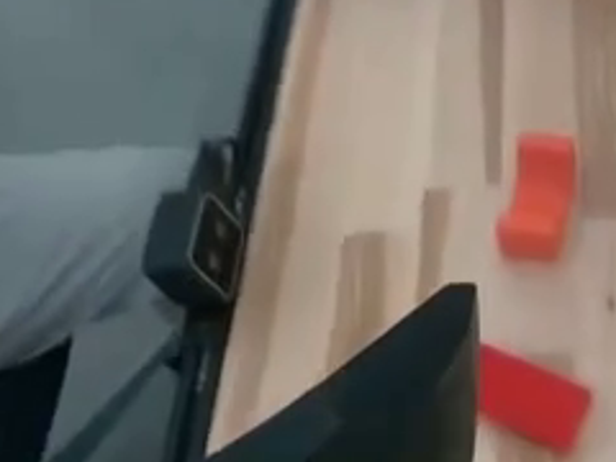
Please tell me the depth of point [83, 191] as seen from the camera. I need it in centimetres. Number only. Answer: 75.7
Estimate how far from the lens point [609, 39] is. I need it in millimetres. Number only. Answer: 477
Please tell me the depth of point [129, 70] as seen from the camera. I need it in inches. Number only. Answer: 76.0
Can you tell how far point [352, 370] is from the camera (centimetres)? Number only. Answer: 8.0
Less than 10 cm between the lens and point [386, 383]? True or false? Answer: True
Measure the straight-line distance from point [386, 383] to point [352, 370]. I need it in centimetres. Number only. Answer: 0.5
